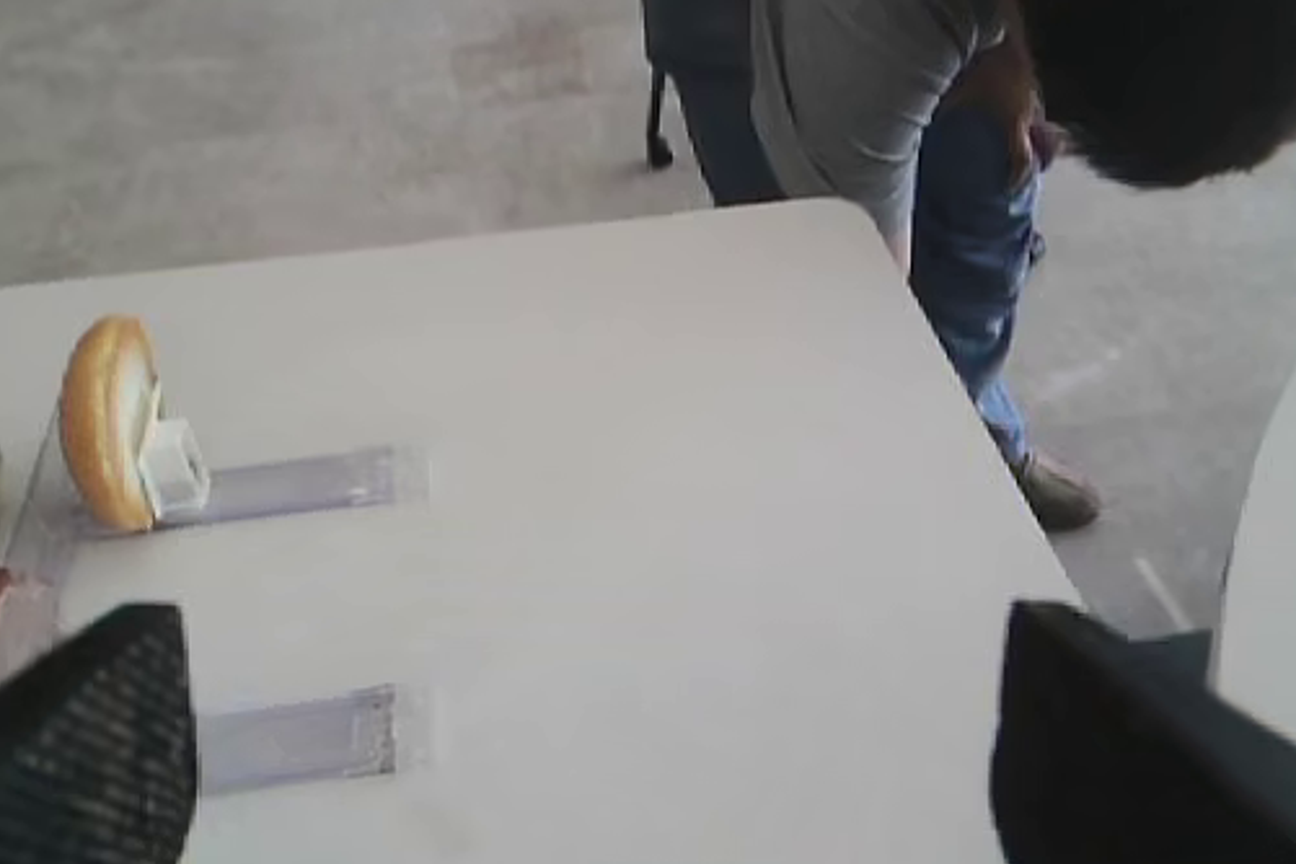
**Question:** Compute the real length of the bun @ x=109, y=386.
a) 0.092 meters b) 0.303 meters c) 0.167 meters d) 0.551 meters
**Answer:** a

